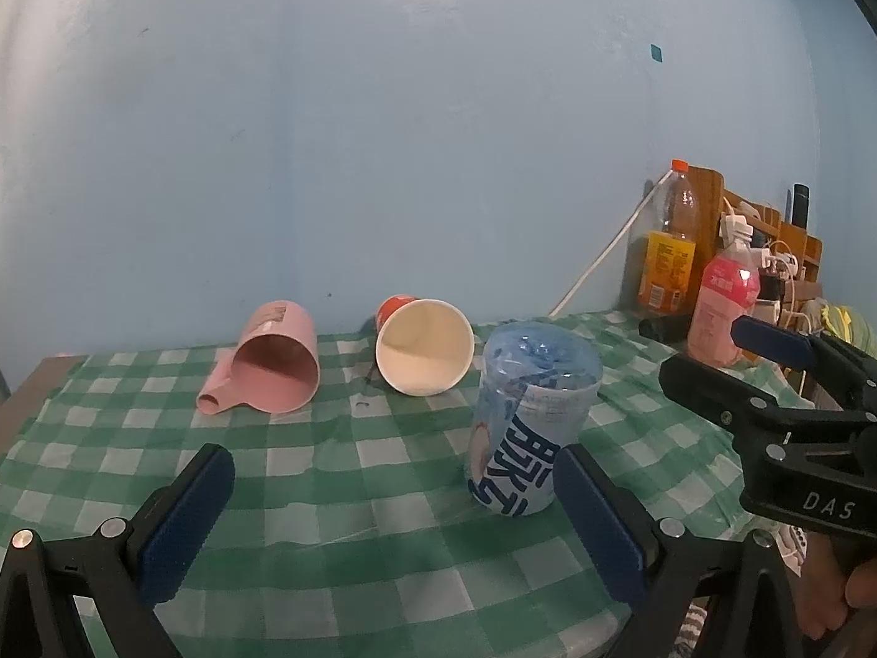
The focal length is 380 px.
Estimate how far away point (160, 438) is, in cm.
26.2
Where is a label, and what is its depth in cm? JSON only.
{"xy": [668, 255], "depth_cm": 46.3}
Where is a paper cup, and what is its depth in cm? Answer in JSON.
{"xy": [423, 348], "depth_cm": 39.5}
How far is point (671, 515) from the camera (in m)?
0.19
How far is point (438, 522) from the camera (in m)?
0.21
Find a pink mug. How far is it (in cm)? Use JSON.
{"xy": [271, 370], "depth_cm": 36.3}
